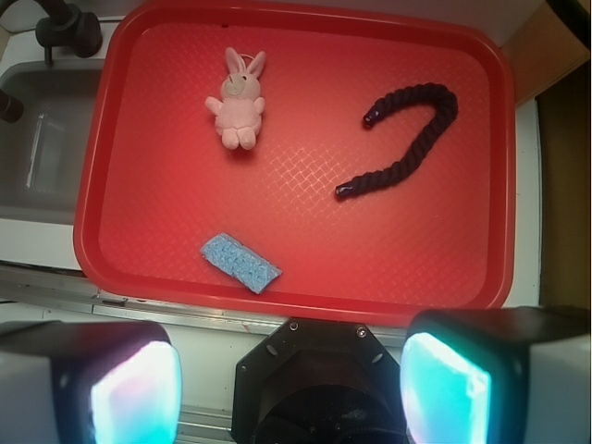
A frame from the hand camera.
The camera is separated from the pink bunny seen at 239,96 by 27.0cm.
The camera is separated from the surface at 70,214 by 30.0cm.
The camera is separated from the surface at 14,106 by 30.7cm.
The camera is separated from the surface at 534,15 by 25.4cm.
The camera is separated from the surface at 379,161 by 29.4cm.
